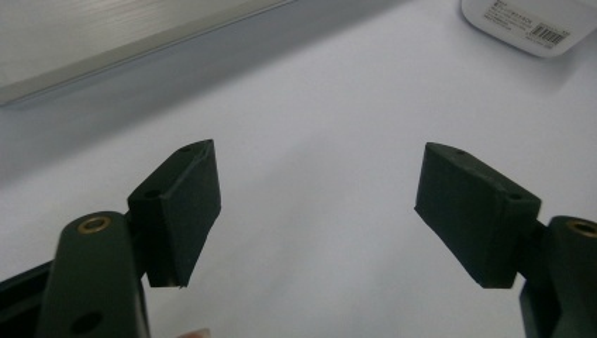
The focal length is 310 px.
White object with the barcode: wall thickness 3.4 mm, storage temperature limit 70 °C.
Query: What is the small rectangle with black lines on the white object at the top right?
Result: It is a printed label with a barcode.
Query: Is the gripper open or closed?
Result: The gripper is open.
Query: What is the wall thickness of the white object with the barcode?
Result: Its wall thickness is given as 3.4 mm.
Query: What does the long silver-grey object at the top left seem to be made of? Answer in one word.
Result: Metal
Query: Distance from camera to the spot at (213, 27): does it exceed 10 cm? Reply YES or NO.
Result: YES
